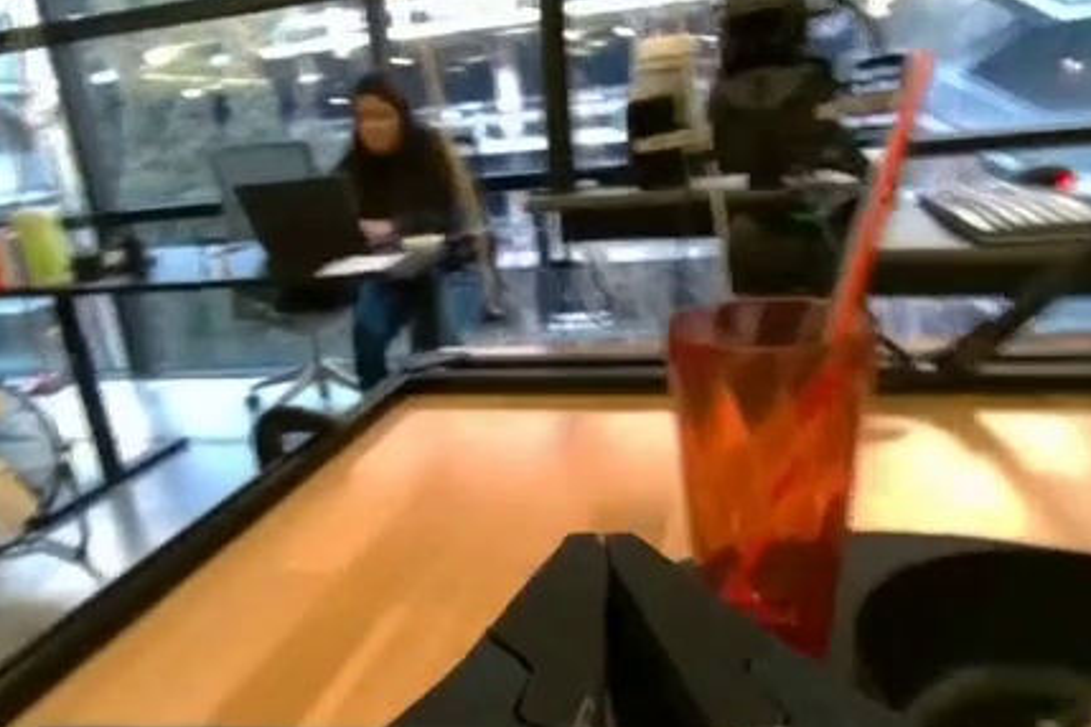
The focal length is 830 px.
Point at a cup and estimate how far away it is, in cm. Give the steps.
Pixel: (774, 463)
Edges: (682, 477), (850, 477)
Apparent size = 850 - 682 = 168 px
True size ≈ 7.2 cm
Depth = focal length × true size / apparent size = 830 × 7.2 / 168 = 35.6 cm
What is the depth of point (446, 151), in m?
2.619
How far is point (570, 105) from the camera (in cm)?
116.4
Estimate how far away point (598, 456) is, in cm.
62.7
